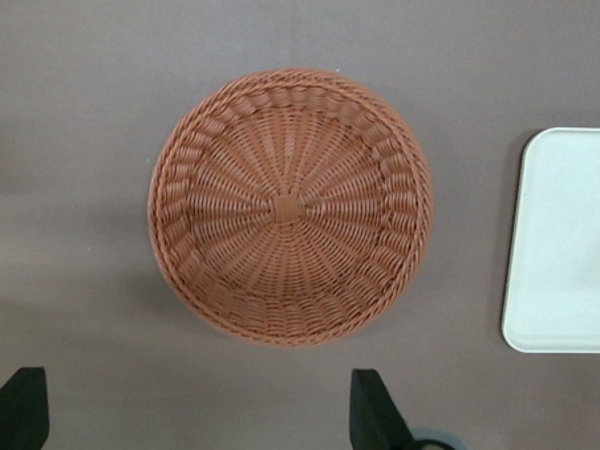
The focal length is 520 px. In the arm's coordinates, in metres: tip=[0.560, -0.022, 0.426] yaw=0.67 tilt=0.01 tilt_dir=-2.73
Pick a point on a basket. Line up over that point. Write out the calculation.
Basket: pixel (291, 205)
Where the gripper would land: (232, 197)
Error right in the image ≈ 0.066 m
Error up in the image ≈ -0.009 m
Image right, in the arm's axes = (cos(yaw), sin(yaw)) = (cos(0.67), sin(0.67)) = (0.784, 0.621)
Image up, in the arm's axes = (-sin(yaw), cos(yaw)) = (-0.621, 0.784)
Move = error right × image right + error up × image up = 0.066 × (0.784, 0.621) + (-0.009) × (-0.621, 0.784) = (0.057, 0.034) m
Target = tip + move = (0.560, -0.022) + (0.057, 0.034) = (0.617, 0.012) m
Distance to move = √(0.057² + 0.034²) = 0.066 m
Already lined up (within 0.02 m)? 0.066 ≥ 0.02, so no
